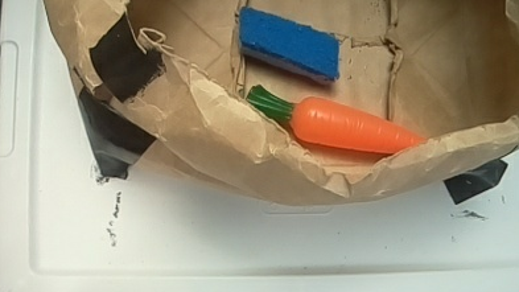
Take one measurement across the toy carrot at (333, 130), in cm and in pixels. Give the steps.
Actual span ≈ 2.8 cm
Opposite edges: (330, 147), (339, 103)
Apparent span = √((339 - 330)² + (147 - 103)²) = 45 px
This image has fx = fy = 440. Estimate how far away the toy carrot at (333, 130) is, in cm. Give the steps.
Depth = focal length × actual span / apparent span = 440 × 2.8 / 45 = 27.4 cm
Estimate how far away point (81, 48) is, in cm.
18.4
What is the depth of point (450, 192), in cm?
28.5
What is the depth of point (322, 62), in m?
0.276
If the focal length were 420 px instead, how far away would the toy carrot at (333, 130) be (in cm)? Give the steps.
Depth = focal length × actual span / apparent span = 420 × 2.8 / 45 = 26.1 cm
